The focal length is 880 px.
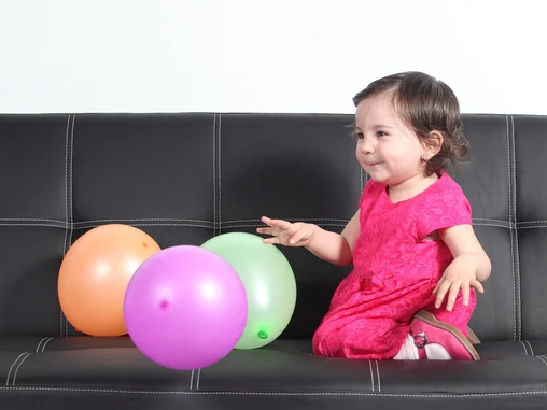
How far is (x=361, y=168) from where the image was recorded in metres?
2.43

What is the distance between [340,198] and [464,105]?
2.59ft

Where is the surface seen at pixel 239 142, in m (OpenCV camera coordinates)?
(-0.09, -0.17, 2.45)

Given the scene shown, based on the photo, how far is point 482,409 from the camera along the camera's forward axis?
5.40 ft

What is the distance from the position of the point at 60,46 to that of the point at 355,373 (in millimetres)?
1769

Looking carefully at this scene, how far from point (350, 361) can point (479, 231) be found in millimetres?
712

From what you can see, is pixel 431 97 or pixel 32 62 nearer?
pixel 431 97

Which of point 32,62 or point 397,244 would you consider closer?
point 397,244

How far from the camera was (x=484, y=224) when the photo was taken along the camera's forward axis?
2401mm

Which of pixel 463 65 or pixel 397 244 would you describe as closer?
pixel 397 244

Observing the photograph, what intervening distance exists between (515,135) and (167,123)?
3.17 ft

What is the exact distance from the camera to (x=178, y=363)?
1.71 metres

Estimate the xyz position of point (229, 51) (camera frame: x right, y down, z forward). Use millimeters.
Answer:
(-148, -522, 2985)

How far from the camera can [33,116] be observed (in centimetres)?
251

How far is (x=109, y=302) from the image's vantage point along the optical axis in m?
2.14

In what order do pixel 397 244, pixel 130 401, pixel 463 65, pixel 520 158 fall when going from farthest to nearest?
pixel 463 65 → pixel 520 158 → pixel 397 244 → pixel 130 401

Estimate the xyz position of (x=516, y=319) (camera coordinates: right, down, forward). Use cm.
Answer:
(64, 30, 234)

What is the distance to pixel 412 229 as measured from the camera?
204 centimetres

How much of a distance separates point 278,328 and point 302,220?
16.2 inches

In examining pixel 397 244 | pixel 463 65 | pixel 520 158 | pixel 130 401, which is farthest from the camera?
pixel 463 65

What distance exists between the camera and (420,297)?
6.63ft

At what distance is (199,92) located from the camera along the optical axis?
2992 millimetres

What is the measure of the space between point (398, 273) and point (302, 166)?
1.67 feet
